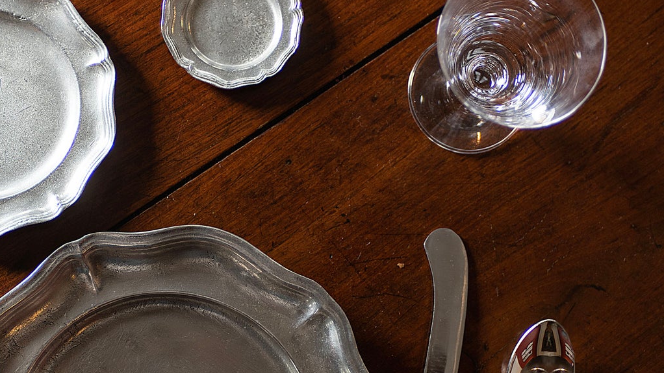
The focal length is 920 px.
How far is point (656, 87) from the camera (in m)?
0.560
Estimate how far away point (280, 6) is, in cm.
55.6
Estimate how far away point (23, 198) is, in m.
0.534
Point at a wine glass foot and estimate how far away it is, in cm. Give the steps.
Position in the image: (448, 111)
Endpoints: (412, 66), (485, 150)
Size in the image = sqrt((485 - 412)**2 + (150 - 66)**2) = 111 px
Real size ~ 6.7 cm
Distance from the camera = focal length * real size / size in the image = 920 * 6.7 / 111 = 55.5 cm
